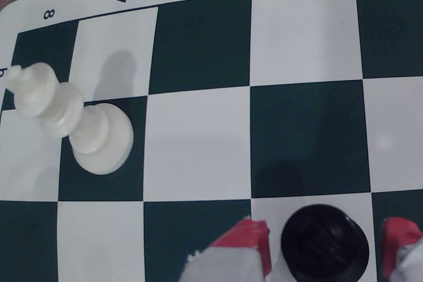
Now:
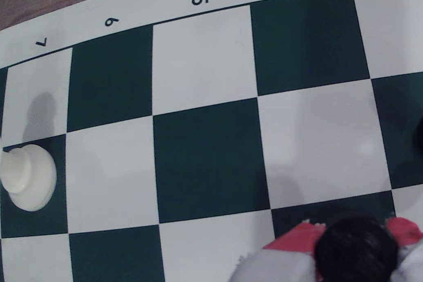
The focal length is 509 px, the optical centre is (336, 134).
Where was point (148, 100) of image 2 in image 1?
[245, 70]
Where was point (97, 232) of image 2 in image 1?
[178, 202]
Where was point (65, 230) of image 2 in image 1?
[139, 198]
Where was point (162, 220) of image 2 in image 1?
[254, 195]
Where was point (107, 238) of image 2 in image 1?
[188, 210]
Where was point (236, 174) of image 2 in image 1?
[336, 154]
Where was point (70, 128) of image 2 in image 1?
[152, 91]
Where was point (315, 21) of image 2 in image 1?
[420, 12]
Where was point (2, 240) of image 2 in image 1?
[59, 203]
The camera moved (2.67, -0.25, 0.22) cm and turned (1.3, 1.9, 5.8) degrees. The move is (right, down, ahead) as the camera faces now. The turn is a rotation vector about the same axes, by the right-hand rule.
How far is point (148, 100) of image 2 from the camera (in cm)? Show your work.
In image 1: (245, 70)
Lens distortion: too large to triangulate
Estimated depth ≈ 16.2 cm
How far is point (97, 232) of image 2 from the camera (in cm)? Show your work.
In image 1: (178, 202)
Lens distortion: too large to triangulate
Estimated depth ≈ 14.8 cm
